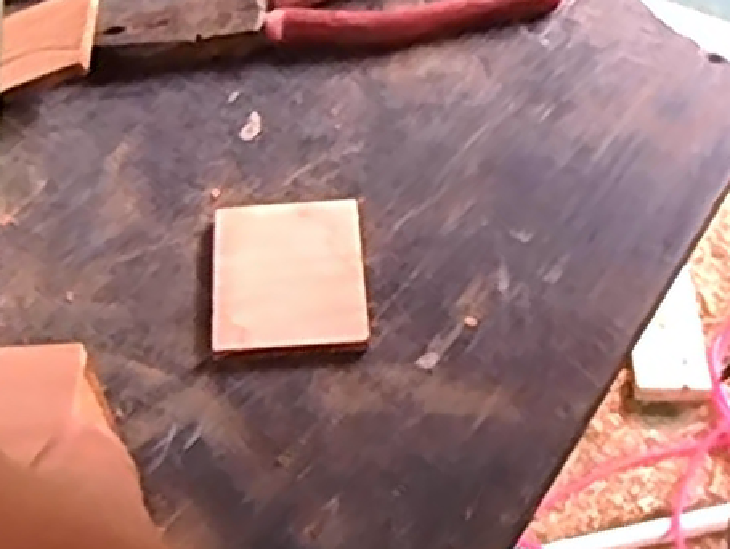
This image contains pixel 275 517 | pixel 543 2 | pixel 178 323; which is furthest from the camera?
pixel 543 2

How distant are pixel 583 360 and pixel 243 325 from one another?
4.28 inches

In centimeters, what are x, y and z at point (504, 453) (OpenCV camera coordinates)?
(4.1, 5.3, 30.3)

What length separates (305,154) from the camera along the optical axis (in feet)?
1.257

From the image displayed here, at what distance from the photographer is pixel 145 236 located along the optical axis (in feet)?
1.179

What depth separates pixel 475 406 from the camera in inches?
12.30

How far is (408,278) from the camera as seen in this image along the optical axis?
34.5 cm

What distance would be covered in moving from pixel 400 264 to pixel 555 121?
9.2cm

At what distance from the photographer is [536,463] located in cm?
30.1

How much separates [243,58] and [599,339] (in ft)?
0.622

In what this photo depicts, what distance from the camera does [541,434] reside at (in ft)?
1.005

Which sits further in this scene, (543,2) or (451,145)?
(543,2)

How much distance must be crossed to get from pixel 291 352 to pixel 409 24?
0.164m

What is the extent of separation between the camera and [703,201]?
14.33 inches

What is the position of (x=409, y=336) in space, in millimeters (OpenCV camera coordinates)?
(15, 20, 330)

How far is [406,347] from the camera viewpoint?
0.327 metres

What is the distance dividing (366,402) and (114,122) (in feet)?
0.530

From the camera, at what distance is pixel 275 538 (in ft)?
0.947

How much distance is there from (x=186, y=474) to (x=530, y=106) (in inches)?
7.67

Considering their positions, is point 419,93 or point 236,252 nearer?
point 236,252

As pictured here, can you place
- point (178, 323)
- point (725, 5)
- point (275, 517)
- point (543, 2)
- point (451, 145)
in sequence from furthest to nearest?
1. point (725, 5)
2. point (543, 2)
3. point (451, 145)
4. point (178, 323)
5. point (275, 517)

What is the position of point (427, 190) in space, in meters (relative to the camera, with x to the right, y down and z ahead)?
(0.023, -0.031, 0.370)

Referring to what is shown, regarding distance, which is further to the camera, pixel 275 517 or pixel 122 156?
pixel 122 156
